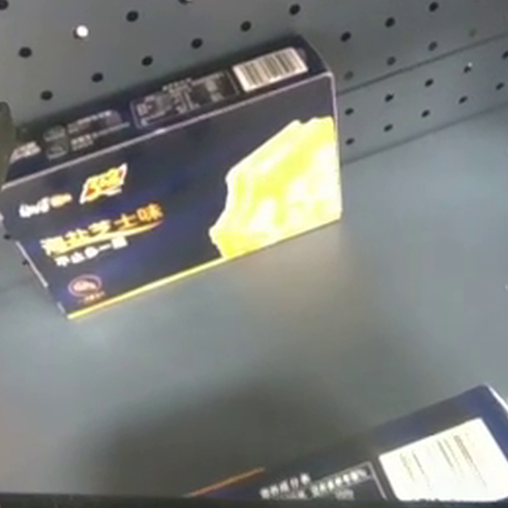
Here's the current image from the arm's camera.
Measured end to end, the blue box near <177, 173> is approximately 6.6 inches.
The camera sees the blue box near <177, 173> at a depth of 12.4 inches.
